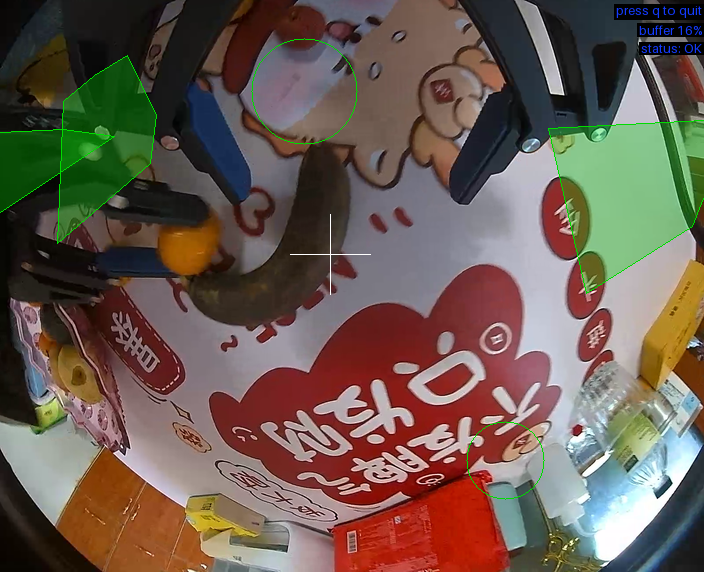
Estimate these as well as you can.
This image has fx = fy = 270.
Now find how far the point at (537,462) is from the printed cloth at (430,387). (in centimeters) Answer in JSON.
{"value_cm": 25.6}
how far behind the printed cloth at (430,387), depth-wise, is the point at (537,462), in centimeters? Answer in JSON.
{"value_cm": 4.0}
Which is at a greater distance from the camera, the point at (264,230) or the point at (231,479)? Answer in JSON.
{"value": "point at (231,479)"}
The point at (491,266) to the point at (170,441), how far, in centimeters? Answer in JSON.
{"value_cm": 42.7}
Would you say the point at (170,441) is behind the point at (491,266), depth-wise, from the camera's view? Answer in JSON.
{"value": true}
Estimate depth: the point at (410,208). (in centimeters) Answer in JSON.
{"value_cm": 15.4}
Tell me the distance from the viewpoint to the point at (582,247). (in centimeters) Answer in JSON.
{"value_cm": 15.6}
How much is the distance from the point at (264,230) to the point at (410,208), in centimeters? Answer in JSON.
{"value_cm": 9.0}
